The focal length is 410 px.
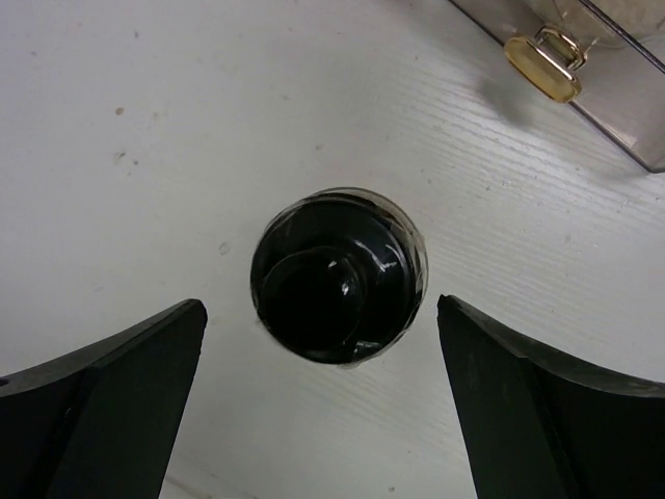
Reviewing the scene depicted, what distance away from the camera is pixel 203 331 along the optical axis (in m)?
0.148

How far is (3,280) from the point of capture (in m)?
0.279

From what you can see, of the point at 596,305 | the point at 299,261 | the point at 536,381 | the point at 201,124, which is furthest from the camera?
the point at 201,124

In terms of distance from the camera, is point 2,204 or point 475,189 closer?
point 475,189

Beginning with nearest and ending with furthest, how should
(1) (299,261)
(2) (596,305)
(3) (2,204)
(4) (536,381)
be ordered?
(4) (536,381), (1) (299,261), (2) (596,305), (3) (2,204)

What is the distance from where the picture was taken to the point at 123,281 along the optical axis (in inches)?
10.38

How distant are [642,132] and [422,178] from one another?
0.111m

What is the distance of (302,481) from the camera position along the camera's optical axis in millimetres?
256

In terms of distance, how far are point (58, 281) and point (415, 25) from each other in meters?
0.273

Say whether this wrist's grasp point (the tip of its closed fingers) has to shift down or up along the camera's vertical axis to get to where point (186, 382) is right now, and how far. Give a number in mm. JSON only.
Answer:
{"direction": "down", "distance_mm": 22}

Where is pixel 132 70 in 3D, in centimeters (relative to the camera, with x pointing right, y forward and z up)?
(-12.4, 25.0, 11.2)

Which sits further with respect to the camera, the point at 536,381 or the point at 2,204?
the point at 2,204

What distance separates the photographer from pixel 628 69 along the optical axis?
0.202 meters

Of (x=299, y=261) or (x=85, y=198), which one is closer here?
(x=299, y=261)

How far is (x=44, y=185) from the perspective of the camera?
0.267 meters

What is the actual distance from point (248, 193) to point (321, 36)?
0.098 m

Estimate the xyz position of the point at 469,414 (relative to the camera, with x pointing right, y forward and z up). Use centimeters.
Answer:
(3.8, 11.5, -4.6)

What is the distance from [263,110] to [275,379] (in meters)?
0.162

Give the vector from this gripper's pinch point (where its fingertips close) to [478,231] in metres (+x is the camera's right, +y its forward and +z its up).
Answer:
(0.084, 0.077, 0.031)

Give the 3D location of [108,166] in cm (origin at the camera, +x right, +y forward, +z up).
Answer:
(-14.3, 25.8, 5.4)

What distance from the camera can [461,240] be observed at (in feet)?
0.747

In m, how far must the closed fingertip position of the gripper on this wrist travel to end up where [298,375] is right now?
0.117

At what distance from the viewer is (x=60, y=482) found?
7.2cm

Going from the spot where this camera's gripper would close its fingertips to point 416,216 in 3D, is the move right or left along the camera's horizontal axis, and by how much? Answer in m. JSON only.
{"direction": "right", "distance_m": 0.051}

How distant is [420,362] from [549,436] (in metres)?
0.169

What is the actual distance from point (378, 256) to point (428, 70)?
0.477ft

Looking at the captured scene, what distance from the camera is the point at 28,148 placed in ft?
0.874
